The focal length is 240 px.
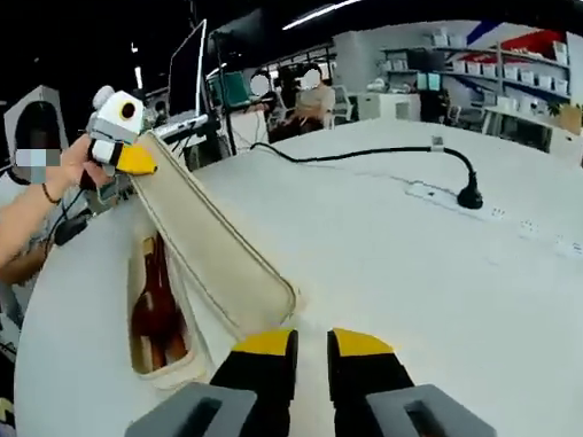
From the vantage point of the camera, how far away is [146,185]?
208 mm

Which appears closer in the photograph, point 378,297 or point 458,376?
point 458,376

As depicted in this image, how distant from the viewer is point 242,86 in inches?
63.43

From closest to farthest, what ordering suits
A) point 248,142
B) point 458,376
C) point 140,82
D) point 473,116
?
1. point 458,376
2. point 248,142
3. point 473,116
4. point 140,82

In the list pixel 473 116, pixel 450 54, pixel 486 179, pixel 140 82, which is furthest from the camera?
pixel 140 82

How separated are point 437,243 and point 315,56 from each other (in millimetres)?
6089

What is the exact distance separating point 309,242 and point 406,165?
0.261 metres

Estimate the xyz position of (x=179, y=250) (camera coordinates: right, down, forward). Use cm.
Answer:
(-9.0, 2.5, 17.9)

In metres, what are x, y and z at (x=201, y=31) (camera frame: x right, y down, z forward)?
(-0.219, -0.428, 0.406)

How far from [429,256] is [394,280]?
4.7cm

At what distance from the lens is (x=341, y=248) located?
22.3 cm

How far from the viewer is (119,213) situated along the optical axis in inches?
16.20

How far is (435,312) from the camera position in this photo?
14.0 cm

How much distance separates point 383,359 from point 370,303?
0.092m

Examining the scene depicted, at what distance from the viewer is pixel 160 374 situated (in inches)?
4.17

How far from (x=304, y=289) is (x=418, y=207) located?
17.7 cm

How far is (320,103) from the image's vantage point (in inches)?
88.93

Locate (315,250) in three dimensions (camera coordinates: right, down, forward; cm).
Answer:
(2.2, 3.0, 22.6)

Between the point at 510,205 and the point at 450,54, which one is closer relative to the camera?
the point at 510,205

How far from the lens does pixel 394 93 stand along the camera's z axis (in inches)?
120.52

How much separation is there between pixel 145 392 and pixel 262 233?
200 millimetres

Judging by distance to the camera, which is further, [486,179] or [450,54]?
[450,54]

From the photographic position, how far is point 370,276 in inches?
7.29
